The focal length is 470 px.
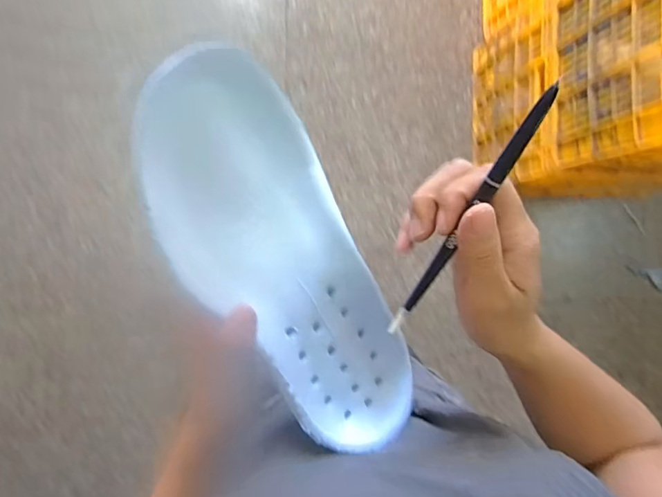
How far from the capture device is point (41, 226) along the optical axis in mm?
1190

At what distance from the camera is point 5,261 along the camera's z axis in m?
1.16

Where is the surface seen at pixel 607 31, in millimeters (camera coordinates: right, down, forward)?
(526, -413, 894)

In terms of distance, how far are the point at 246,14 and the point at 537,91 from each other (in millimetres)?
780

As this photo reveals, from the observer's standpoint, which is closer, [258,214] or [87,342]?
[258,214]

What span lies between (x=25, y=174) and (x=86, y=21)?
427mm

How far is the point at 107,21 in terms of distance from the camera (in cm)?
123.1

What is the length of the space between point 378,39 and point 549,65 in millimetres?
498

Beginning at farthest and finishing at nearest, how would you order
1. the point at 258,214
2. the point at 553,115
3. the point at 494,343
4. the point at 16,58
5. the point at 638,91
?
the point at 16,58 → the point at 553,115 → the point at 638,91 → the point at 258,214 → the point at 494,343

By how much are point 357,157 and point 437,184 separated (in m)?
1.11

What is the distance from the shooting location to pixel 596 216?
4.681ft

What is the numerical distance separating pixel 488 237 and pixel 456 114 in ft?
4.05

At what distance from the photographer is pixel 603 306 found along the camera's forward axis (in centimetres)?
143.8

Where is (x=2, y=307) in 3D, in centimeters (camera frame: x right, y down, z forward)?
(-81.6, 14.7, 116.6)

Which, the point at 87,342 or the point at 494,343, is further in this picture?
the point at 87,342

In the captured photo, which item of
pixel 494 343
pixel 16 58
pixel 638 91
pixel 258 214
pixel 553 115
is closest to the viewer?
pixel 494 343

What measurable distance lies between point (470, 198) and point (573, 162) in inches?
34.98

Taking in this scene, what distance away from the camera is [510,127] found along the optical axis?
1201 millimetres

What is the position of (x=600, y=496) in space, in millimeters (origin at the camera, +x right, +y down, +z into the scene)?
(140, 129, 244)

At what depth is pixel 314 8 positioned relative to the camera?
132.1 cm

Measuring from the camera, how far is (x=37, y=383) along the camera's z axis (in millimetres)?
1196

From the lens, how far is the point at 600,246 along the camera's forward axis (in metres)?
1.45

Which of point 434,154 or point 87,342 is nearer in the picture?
point 87,342
